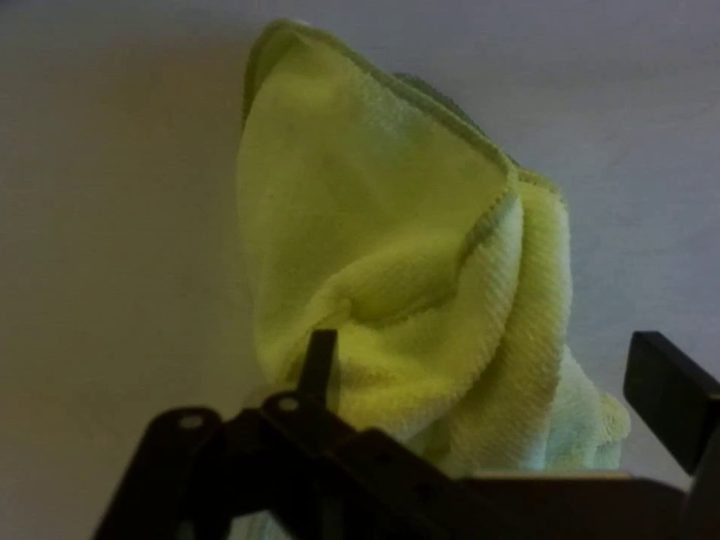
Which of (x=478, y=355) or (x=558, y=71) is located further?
(x=558, y=71)

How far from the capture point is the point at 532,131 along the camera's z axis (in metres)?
0.240

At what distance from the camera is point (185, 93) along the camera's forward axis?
0.815ft

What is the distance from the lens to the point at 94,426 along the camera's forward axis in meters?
0.268

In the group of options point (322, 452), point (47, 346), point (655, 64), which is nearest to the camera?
point (322, 452)

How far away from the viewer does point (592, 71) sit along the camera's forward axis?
236mm

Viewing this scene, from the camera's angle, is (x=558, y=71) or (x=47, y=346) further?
(x=47, y=346)

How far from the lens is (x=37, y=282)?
0.262 m

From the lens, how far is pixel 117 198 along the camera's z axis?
0.837 ft

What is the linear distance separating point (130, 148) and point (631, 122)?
22.3 cm

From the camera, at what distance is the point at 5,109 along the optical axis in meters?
0.253

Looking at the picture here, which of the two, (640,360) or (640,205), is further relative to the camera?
(640,205)

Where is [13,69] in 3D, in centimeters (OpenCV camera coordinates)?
(-15.4, -8.9, 25.1)

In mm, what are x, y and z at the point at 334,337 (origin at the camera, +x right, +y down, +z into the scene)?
(-7, 18, 149)

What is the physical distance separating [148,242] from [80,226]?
3.2 centimetres

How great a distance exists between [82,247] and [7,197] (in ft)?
0.131

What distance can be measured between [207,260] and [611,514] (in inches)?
8.17

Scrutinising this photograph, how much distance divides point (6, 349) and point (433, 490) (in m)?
0.255

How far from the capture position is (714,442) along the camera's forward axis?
0.093 meters

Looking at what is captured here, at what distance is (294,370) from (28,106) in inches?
7.31

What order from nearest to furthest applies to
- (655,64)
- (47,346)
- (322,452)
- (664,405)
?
(322,452), (664,405), (655,64), (47,346)

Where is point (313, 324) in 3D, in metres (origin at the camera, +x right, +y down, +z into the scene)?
(-0.014, 0.017, 0.171)

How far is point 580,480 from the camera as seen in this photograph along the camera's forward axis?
3.69 inches
